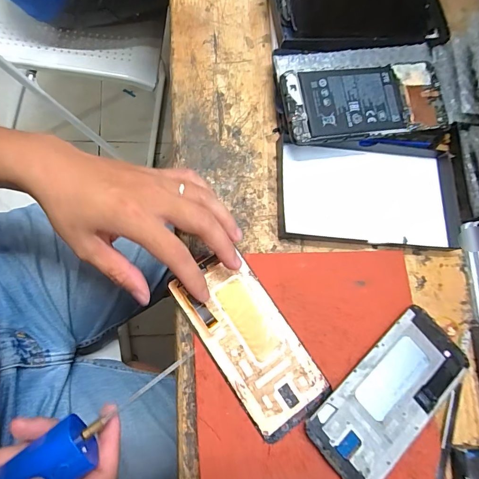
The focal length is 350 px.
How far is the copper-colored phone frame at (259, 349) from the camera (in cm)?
28.6
